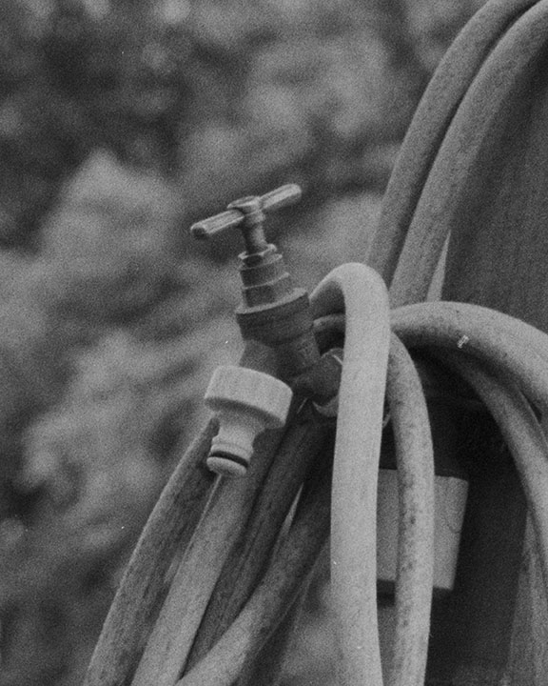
The white plastic hose connector — depth? Answer in centimeters.
=> about 115.5 centimeters
The tap cross handle — depth? Answer in centimeters.
=> about 117.6 centimeters
The length of the tap cross handle is what? Answer in centimeters.
=> about 5.5 centimeters
The white plastic hose connector less wide than 6.6 centimeters? True or false?
=> true
